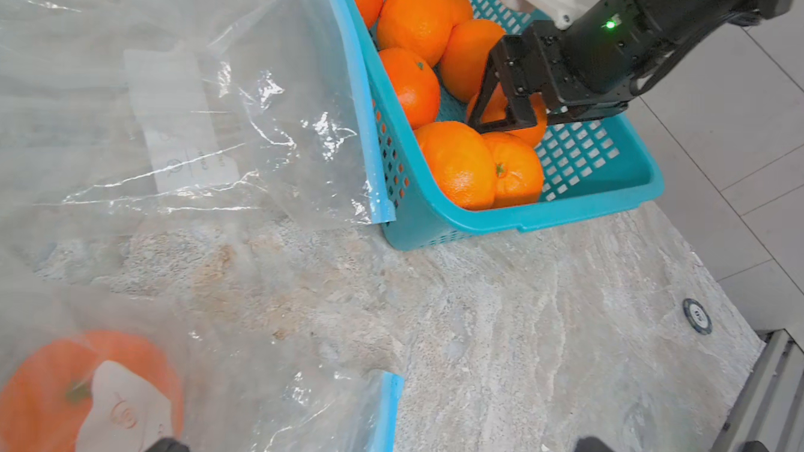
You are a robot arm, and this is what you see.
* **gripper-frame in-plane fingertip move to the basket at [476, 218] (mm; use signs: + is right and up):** (+54, -23)
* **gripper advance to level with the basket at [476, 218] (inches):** 6
